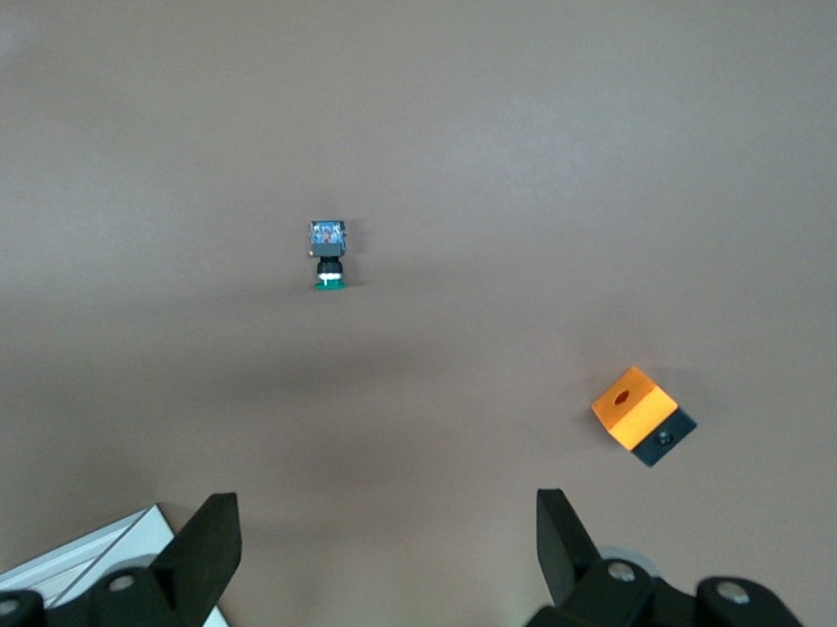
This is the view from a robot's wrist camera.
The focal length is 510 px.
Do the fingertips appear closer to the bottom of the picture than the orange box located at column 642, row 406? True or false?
true
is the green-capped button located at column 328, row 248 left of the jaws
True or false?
true
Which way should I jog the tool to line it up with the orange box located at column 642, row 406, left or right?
right
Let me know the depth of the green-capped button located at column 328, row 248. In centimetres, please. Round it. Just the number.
57
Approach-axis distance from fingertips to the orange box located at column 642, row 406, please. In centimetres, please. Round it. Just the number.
36
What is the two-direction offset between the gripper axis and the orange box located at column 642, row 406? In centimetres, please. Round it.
25 right and 8 down
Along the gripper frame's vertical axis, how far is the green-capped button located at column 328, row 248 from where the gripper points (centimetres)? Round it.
9 up
